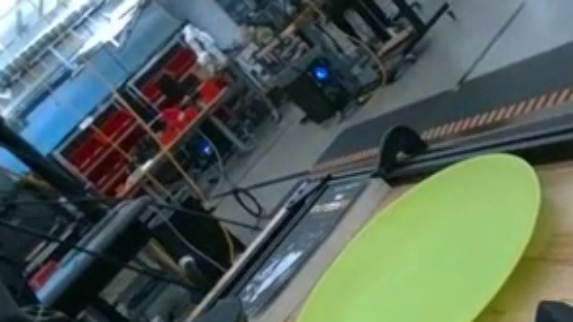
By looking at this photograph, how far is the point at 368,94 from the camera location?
5.29 m

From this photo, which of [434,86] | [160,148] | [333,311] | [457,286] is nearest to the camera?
[457,286]

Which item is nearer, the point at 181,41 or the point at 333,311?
the point at 333,311

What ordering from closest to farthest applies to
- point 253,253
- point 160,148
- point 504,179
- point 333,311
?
point 504,179 < point 333,311 < point 253,253 < point 160,148

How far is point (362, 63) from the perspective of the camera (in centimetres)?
520.9

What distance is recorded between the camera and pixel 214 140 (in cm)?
530.7

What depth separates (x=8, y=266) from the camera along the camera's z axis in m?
0.74

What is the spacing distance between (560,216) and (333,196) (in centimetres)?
38.8

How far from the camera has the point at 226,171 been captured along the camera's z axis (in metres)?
5.33

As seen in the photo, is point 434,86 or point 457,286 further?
point 434,86

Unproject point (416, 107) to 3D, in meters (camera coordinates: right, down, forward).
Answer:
(0.897, -0.359, 4.306)

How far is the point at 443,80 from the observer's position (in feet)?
13.94

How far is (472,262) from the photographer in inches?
17.84

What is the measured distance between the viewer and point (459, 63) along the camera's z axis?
4293 millimetres

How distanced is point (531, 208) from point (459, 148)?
182 millimetres

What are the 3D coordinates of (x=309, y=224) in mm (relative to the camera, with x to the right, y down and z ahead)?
(30, 79, 779)

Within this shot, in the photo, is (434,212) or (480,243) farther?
(434,212)

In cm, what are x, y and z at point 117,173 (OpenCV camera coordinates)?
(-134.7, 11.4, 520.3)

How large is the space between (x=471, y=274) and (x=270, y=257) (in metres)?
0.39

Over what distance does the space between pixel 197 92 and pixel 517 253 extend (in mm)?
4926

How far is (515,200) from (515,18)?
4025mm

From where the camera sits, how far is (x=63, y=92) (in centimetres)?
511.4

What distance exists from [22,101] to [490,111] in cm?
357.3
